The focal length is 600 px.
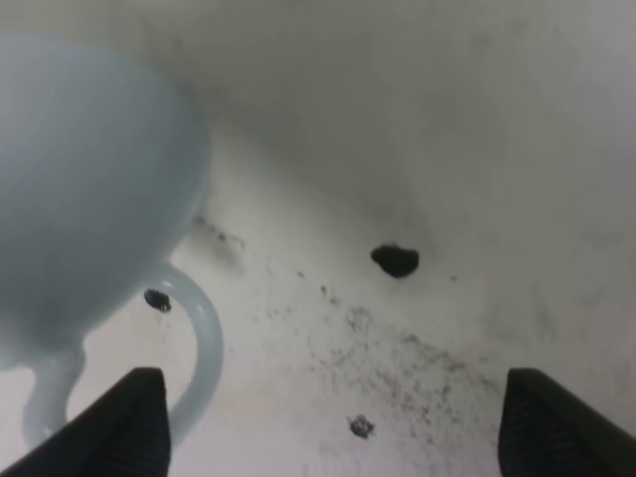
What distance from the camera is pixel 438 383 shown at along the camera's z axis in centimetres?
16.0

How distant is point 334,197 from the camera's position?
148 millimetres

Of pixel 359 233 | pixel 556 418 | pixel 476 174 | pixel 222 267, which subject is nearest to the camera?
pixel 556 418

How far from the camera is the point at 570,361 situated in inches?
5.41

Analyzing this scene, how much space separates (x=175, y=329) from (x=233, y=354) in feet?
0.078

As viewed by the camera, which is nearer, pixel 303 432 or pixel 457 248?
pixel 457 248

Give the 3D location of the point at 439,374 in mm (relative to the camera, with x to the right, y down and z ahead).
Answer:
(32, 36, 158)

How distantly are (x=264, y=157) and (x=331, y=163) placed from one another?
19 millimetres

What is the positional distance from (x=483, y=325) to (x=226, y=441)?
120mm

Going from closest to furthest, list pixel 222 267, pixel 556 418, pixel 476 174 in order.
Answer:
1. pixel 556 418
2. pixel 476 174
3. pixel 222 267

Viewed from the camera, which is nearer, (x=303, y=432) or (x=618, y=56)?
(x=618, y=56)

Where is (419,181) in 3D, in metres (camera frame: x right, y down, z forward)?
(0.023, -0.012, 0.135)

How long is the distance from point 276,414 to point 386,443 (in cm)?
3.9

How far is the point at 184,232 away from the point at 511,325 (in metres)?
0.096

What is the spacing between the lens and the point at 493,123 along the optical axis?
0.397 ft

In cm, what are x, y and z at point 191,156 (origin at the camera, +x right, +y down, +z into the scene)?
(-3.4, -2.2, 16.4)

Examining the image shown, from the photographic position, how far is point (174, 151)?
0.538ft

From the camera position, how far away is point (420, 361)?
15.9 centimetres

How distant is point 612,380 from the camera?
0.135 metres

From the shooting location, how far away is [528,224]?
0.417 ft

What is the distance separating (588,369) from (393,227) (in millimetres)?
54

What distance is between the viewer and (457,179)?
0.130 metres
